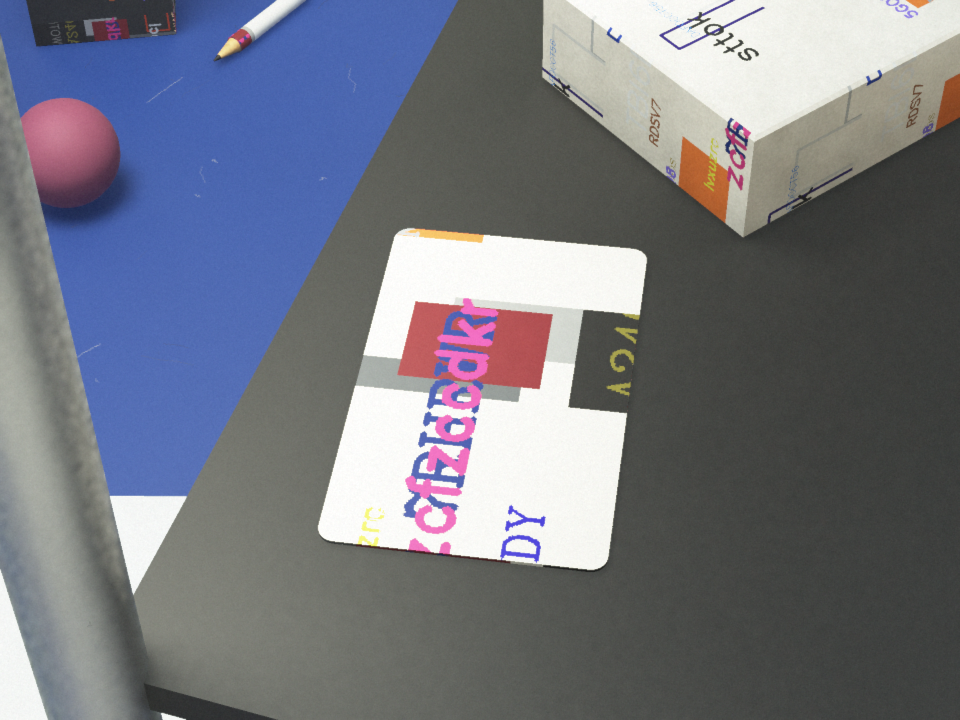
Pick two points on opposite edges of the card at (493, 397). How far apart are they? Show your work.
Real size ~ 5.4 cm
Endpoints: (357, 380), (626, 414)
Size in the image = sqrt((626 - 357)**2 + (414 - 380)**2) = 271 px
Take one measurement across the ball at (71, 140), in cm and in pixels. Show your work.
Real size ~ 3.9 cm
Endpoints: (62, 98), (86, 203)
Size in the image = sqrt((86 - 62)**2 + (203 - 98)**2) = 108 px
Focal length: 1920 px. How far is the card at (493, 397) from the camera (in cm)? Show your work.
Depth = focal length * real size / size in the image = 1920 * 5.4 / 271 = 38.3 cm
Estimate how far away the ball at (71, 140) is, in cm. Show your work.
Depth = focal length * real size / size in the image = 1920 * 3.9 / 108 = 69.3 cm
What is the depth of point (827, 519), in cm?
35.7
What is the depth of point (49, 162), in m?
0.681
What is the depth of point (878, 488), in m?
0.362
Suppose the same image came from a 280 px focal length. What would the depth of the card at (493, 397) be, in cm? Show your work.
Depth = focal length * real size / size in the image = 280 * 5.4 / 271 = 5.6 cm
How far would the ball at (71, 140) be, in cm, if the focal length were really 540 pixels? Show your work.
Depth = focal length * real size / size in the image = 540 * 3.9 / 108 = 19.5 cm
